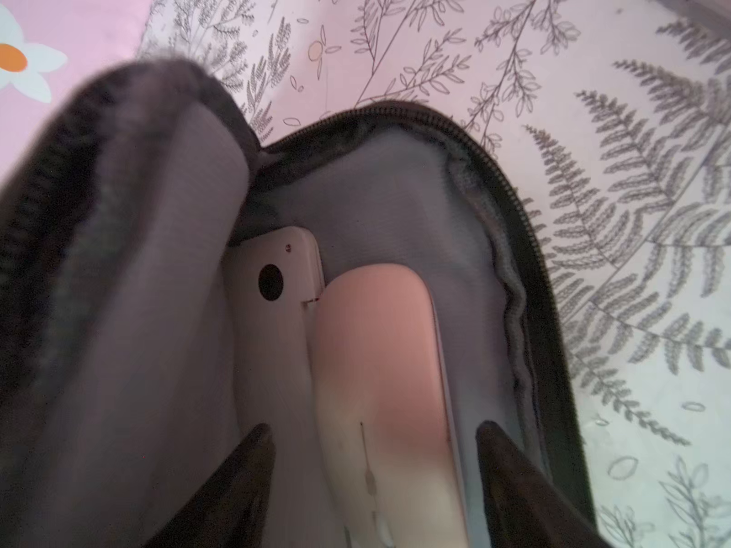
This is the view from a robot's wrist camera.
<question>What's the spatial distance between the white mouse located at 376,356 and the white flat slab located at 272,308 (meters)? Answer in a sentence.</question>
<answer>The 3D distance between the white mouse located at 376,356 and the white flat slab located at 272,308 comes to 0.057 m.</answer>
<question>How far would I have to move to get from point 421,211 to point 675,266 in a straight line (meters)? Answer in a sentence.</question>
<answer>The distance separating point 421,211 and point 675,266 is roughly 0.085 m.</answer>
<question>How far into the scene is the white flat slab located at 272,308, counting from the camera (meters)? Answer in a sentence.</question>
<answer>The camera sees the white flat slab located at 272,308 at a depth of 0.142 m.</answer>
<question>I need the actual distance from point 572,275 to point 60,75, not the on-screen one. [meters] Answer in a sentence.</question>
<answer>Between point 572,275 and point 60,75, the distance is 0.398 m.</answer>
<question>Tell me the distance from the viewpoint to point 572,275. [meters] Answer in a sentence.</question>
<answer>The picture puts point 572,275 at a depth of 0.109 m.</answer>
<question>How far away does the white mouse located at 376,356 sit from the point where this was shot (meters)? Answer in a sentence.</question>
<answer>The z-distance from the camera to the white mouse located at 376,356 is 0.111 m.</answer>
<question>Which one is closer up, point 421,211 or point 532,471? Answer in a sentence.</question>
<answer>Between point 532,471 and point 421,211, the nearer to the camera turns out to be point 532,471.</answer>
